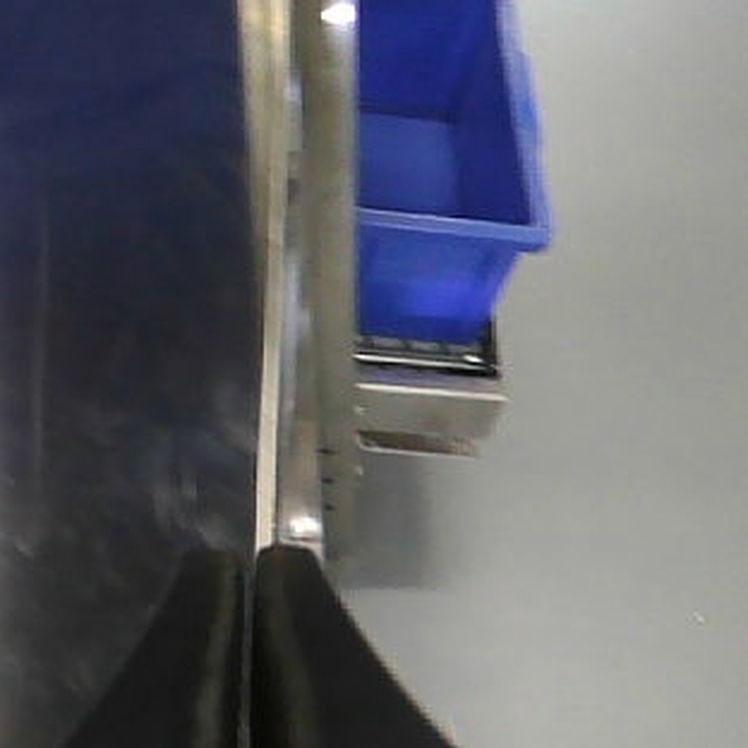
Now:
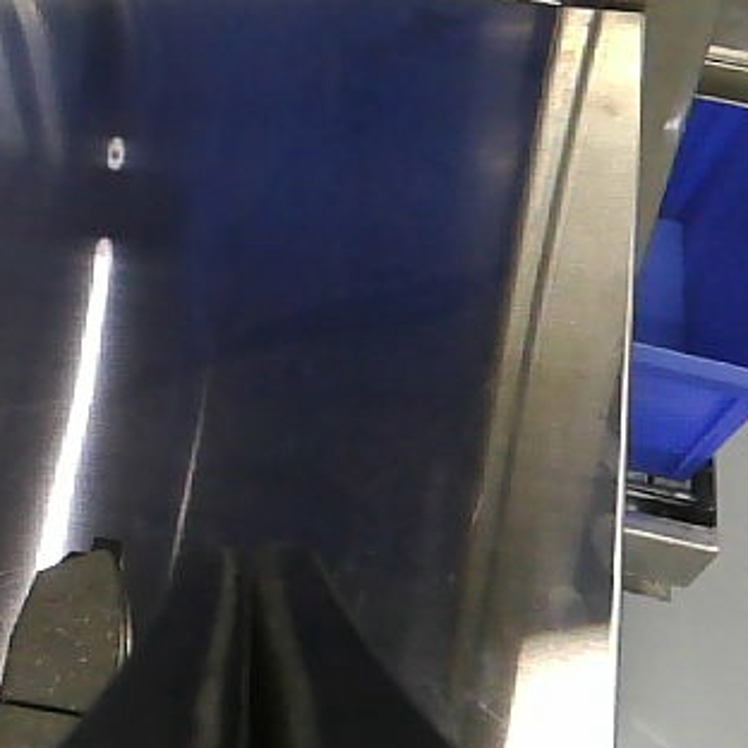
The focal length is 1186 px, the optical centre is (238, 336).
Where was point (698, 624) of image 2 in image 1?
[508, 478]
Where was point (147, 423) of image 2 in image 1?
out of view
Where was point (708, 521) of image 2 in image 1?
[492, 375]
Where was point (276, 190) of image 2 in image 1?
out of view
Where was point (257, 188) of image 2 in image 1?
out of view
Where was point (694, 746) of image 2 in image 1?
[514, 582]
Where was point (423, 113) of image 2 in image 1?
out of view
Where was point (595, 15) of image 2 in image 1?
out of view
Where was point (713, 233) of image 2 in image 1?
[472, 122]
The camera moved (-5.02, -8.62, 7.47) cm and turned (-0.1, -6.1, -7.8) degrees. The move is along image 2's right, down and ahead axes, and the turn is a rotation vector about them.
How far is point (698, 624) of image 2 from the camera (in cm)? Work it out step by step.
Match in image 1: (508, 478)
Lens distortion: small
Without the rotation = (508, 478) rotated by (0.1, 6.1, 7.8) degrees = (622, 525)
Parallax in y = 525 - 624 = -99 px
Pixels from centre = 525 - 336 = 189 px
Depth = (focal length · move down - pixels from centre · move ahead) / parallax = (1186 · (-8.62) - 189 · 7.47) / (-99) = (-10223.32 - 1411.83) / (-99) = -11635.15 / (-99) = 117.5 cm
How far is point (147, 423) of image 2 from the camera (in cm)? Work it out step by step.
Match in image 1: out of view, so can't triangulate
Estimated depth ≈ 39.2 cm
